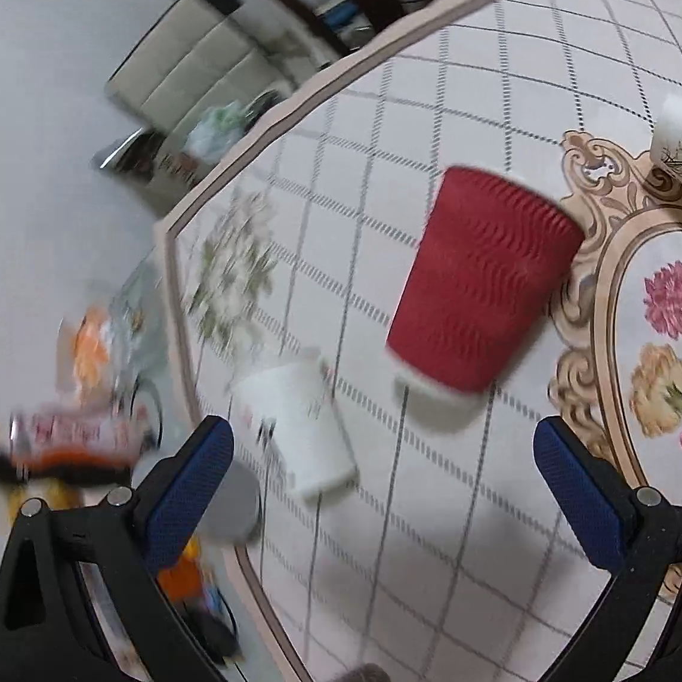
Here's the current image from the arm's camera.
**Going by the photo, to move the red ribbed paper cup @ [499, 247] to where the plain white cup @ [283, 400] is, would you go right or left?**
left

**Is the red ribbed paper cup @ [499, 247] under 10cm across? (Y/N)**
Y

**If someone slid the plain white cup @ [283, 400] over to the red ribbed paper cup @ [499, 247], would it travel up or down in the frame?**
up

